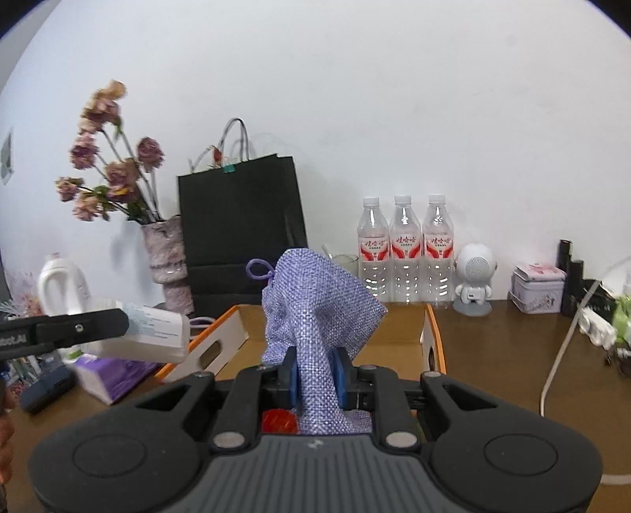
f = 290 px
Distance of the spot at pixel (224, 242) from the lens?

562 mm

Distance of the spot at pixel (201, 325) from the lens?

592 mm

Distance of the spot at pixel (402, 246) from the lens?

528 mm

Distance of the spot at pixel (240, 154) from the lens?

597 mm

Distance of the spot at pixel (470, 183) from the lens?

498 mm

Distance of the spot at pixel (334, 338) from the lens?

138 mm

